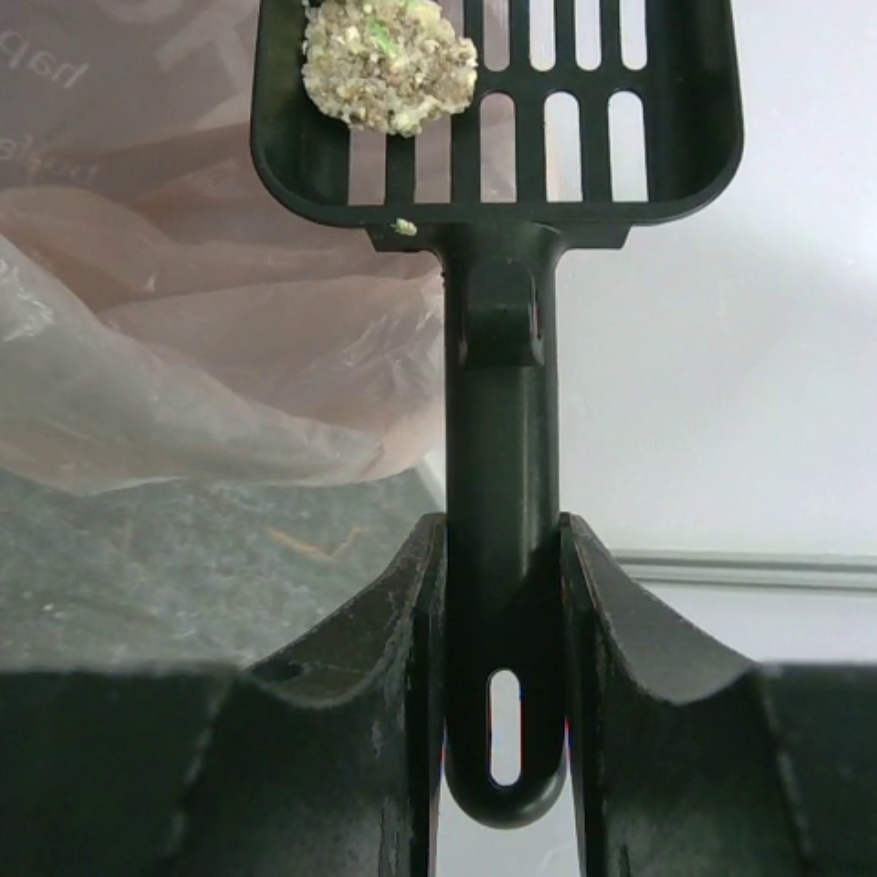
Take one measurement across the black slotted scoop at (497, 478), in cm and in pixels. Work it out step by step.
Actual size ~ 16.2 cm
Edges: (497, 72), (497, 824)
Size in the image = 824 - 72 = 752 px
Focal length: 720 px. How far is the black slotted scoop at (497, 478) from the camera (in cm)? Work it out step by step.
Distance = focal length * actual size / size in the image = 720 * 16.2 / 752 = 15.5 cm
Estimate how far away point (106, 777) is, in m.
0.031
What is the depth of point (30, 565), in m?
0.357
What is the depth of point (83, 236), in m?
0.263
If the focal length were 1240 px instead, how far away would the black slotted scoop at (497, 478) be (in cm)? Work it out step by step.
Distance = focal length * actual size / size in the image = 1240 * 16.2 / 752 = 26.7 cm
